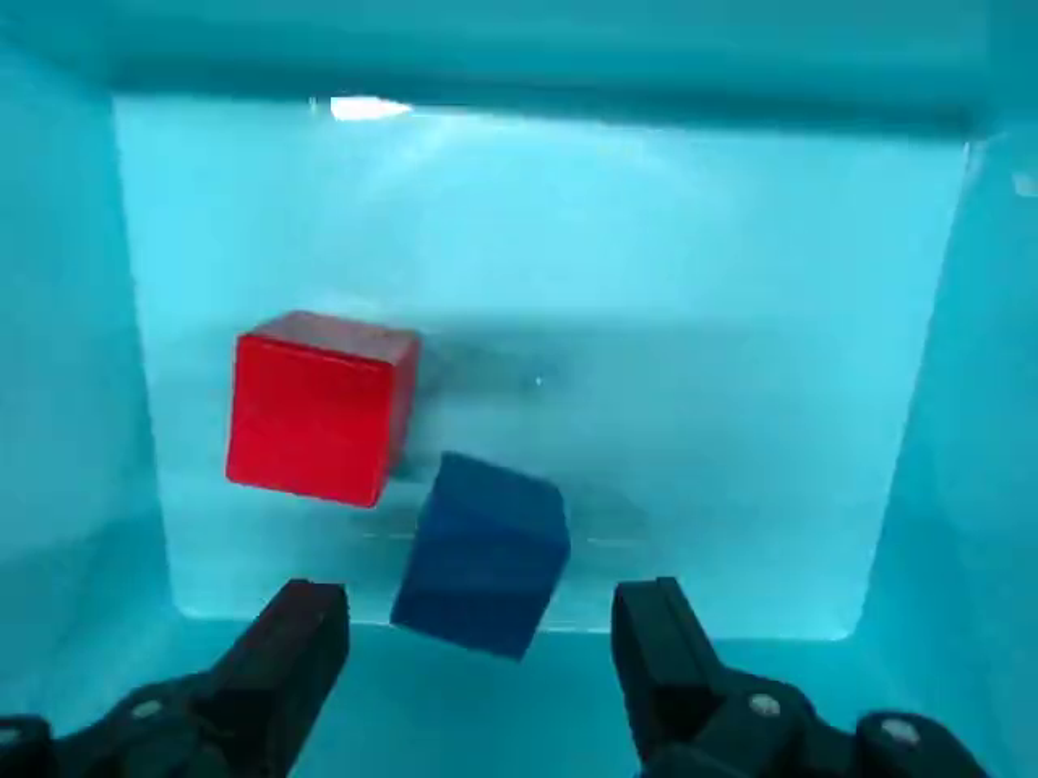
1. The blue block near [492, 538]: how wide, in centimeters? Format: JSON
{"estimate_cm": 4.9}
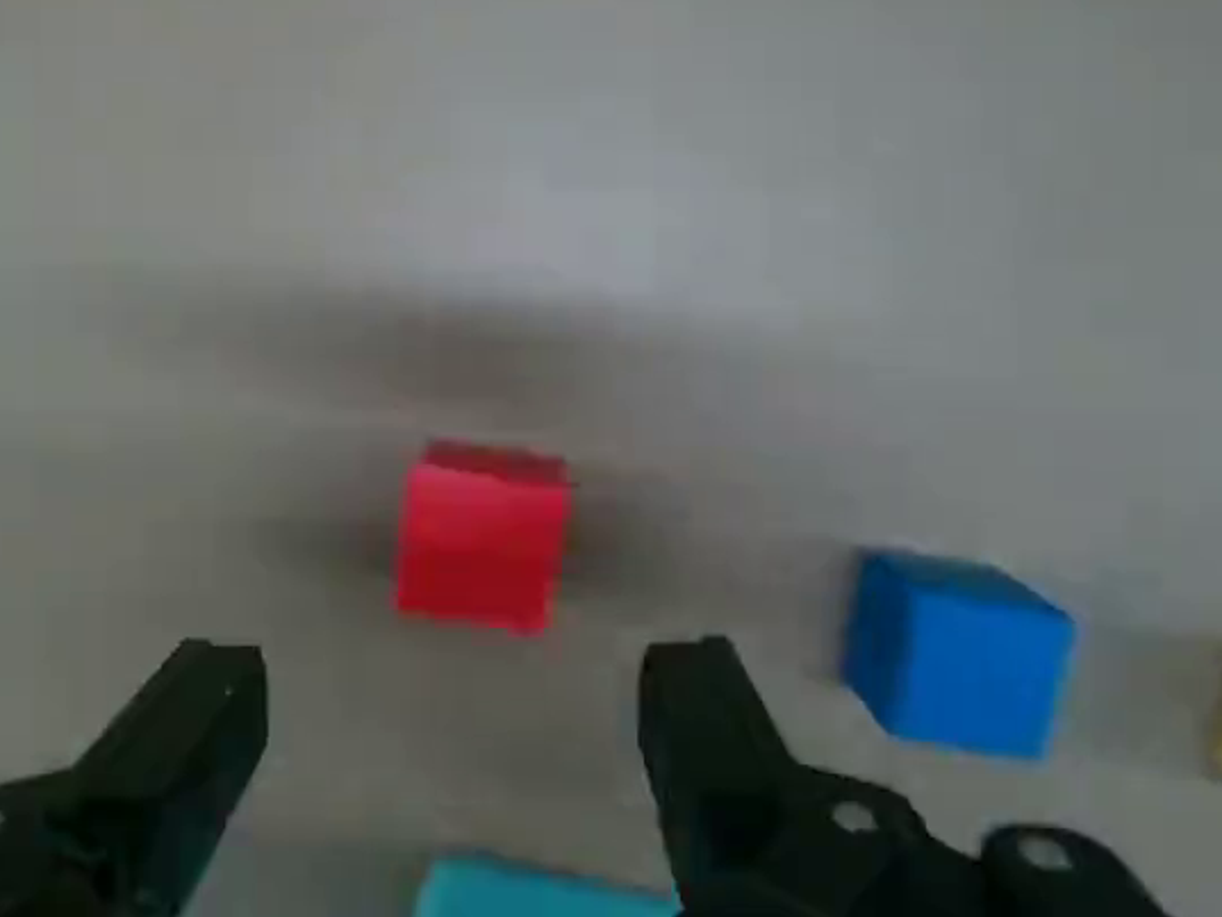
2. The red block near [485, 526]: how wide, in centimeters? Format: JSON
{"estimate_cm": 5.0}
